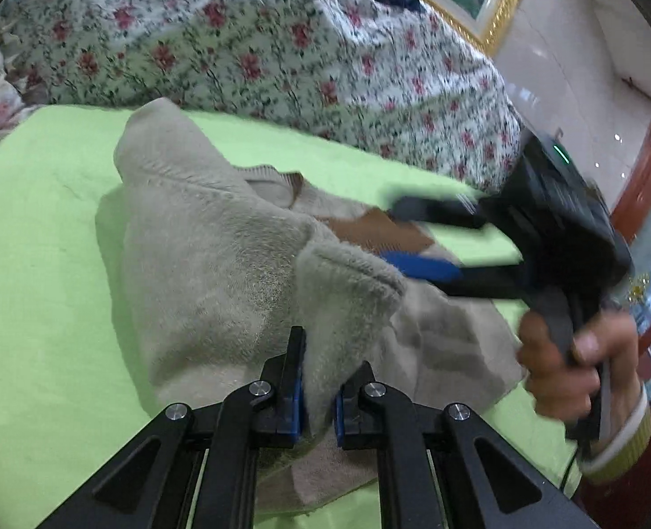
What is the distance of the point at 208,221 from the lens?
0.129m

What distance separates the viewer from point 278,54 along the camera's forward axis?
1.139 feet

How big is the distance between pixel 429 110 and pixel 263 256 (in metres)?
0.601

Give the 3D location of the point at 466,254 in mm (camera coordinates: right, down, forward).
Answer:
(230, -16, 407)

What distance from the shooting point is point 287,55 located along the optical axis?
352 millimetres

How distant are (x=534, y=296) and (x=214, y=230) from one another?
198 mm

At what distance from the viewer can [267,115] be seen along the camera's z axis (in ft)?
1.407

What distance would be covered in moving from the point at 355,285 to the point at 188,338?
80 millimetres

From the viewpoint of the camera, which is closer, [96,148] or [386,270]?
[386,270]

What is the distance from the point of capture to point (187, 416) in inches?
2.38

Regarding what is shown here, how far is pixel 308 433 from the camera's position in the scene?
8.2 cm

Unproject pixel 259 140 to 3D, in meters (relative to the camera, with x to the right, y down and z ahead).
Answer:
(-0.099, -0.189, 0.380)

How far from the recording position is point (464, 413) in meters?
0.062

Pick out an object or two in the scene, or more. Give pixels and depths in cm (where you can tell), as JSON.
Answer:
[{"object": "floral quilt", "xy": [278, 50], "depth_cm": 34.1}, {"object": "green sheet", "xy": [33, 250]}, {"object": "beige knitted sweater", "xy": [216, 259], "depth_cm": 12.3}]

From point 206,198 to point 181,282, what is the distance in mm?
46

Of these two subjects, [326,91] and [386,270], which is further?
[326,91]

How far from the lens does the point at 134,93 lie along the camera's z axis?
0.299 m

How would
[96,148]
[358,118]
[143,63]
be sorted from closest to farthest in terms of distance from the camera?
[96,148] < [143,63] < [358,118]
